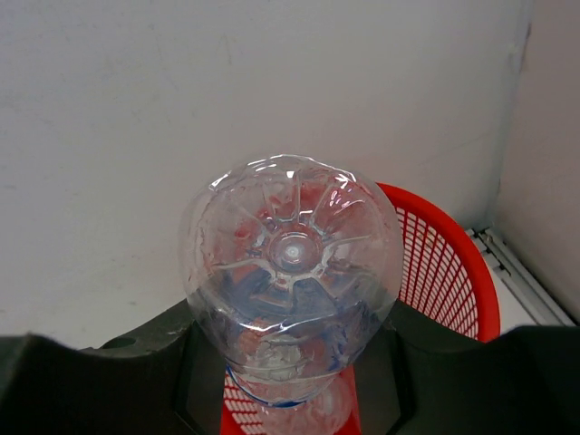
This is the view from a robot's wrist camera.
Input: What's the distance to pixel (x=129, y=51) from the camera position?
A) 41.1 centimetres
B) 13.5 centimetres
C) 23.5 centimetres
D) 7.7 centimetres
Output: C
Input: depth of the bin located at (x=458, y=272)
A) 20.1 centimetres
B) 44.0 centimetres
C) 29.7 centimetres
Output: C
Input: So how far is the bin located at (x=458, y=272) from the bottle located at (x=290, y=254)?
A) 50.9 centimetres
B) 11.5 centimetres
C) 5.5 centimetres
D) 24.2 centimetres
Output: D
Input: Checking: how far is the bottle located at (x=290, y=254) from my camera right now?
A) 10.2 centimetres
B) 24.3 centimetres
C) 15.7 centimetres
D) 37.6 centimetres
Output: A
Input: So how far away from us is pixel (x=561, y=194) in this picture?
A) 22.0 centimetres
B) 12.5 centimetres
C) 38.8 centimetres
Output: C
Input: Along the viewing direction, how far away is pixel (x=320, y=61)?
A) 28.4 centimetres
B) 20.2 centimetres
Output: A
